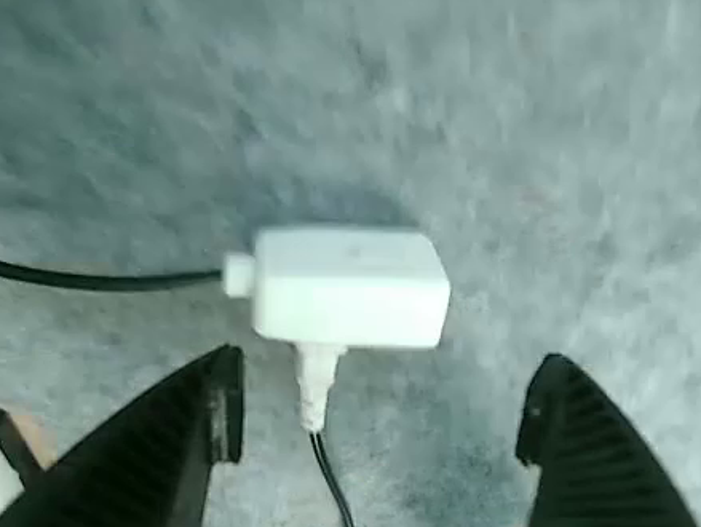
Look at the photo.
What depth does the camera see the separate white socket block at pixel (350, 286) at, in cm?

17.2

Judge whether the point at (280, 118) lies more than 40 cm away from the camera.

No.

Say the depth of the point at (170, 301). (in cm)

20.5

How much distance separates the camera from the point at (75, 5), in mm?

159

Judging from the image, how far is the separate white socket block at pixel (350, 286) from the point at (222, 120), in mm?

52

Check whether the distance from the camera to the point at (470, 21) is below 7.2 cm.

No.

